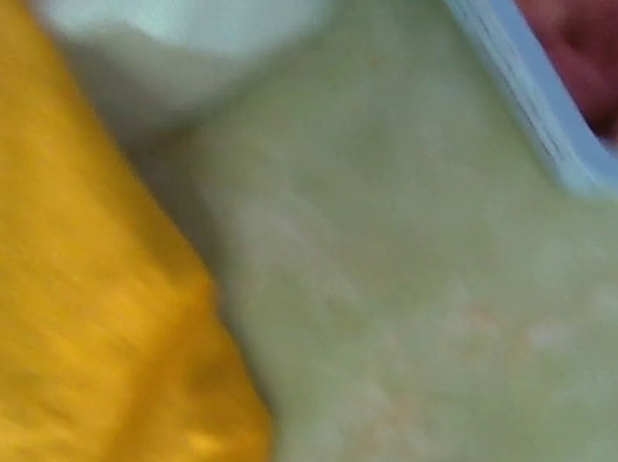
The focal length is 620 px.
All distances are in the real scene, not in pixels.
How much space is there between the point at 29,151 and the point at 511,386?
0.169m

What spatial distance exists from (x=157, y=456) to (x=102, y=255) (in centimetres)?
7.6

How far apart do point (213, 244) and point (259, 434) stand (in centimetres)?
7.4

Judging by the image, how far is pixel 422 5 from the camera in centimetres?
23.1

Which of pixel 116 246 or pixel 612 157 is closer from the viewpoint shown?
pixel 612 157

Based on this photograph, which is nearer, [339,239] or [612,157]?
[612,157]

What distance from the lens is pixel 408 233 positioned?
0.733ft

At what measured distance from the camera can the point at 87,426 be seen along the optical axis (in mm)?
220

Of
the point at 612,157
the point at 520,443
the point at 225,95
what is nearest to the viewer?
the point at 612,157

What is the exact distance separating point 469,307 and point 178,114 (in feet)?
0.424

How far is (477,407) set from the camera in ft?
0.692

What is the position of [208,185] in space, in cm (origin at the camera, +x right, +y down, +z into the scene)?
(-3.9, -1.7, 24.5)

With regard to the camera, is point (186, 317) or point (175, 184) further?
point (175, 184)

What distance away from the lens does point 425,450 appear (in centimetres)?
21.4

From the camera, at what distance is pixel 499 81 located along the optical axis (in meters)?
0.208

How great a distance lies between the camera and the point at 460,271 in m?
0.217

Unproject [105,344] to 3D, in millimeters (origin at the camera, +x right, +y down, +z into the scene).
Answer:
(-68, 38, 207)

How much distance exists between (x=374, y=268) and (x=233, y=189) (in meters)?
0.063

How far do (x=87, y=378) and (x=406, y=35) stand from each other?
16.7 cm

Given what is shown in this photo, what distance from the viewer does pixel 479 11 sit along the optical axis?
0.534 feet

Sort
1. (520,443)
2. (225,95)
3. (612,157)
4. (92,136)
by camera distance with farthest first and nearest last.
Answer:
1. (225,95)
2. (520,443)
3. (92,136)
4. (612,157)

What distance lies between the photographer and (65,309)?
0.648ft

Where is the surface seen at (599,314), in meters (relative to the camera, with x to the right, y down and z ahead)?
(0.099, 0.028, 0.204)
